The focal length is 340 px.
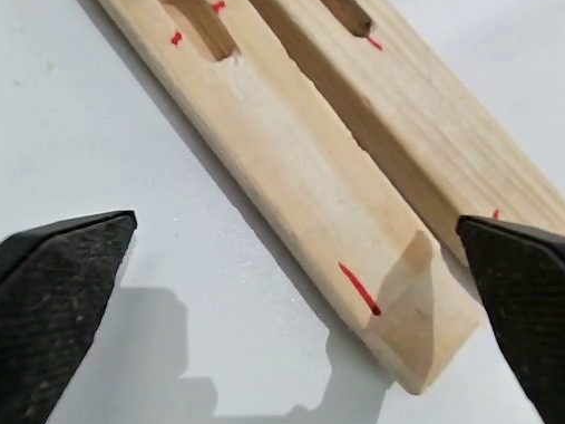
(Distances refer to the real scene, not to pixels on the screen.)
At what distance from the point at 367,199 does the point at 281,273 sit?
0.133 ft

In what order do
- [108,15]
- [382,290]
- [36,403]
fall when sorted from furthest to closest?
[108,15] → [382,290] → [36,403]

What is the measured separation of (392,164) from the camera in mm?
130

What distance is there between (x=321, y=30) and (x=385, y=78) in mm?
31

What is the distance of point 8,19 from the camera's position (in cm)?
13.6

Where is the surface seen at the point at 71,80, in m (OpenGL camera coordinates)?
(-0.080, 0.050, -0.133)

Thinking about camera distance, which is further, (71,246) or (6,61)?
(6,61)

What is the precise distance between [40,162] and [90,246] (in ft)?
0.213

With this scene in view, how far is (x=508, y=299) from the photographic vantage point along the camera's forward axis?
2.92 inches

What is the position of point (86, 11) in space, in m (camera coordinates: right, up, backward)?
(-0.078, 0.080, -0.140)

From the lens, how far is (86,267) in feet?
0.261

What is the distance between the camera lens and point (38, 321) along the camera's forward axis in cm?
6.7

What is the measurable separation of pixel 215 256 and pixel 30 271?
0.061 m

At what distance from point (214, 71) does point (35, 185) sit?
0.243 feet

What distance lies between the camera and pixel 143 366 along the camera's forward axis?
111mm

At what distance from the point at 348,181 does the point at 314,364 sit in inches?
2.54

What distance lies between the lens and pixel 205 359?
0.113m

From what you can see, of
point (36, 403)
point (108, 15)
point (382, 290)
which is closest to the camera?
point (36, 403)

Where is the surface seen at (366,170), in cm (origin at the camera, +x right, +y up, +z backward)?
(3.0, 1.5, -11.9)

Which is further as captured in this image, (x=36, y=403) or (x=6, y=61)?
(x=6, y=61)

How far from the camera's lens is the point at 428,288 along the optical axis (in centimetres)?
11.0

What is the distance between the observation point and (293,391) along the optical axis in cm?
11.4
